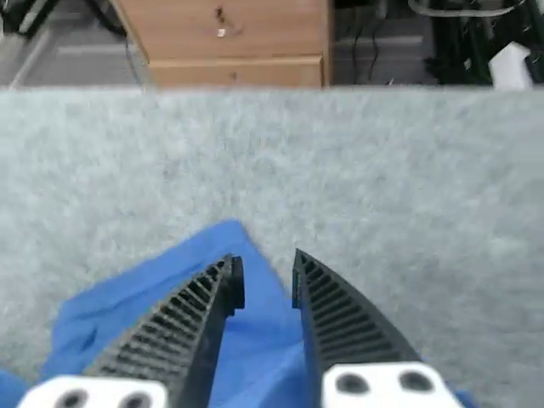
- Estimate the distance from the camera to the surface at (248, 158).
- 24.1 cm from the camera.
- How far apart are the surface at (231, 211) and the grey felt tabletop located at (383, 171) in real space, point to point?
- The distance is about 8.9 cm.
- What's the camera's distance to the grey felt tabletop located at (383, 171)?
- About 21.1 cm.
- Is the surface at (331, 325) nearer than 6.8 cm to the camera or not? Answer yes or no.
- no
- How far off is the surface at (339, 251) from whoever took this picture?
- The camera is 20.0 cm from the surface at (339, 251).
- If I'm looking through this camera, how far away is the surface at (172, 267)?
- I'd estimate 22.3 cm.
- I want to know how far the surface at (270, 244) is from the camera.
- It's 21.2 cm away.
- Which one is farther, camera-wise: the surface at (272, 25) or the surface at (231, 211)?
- the surface at (272, 25)
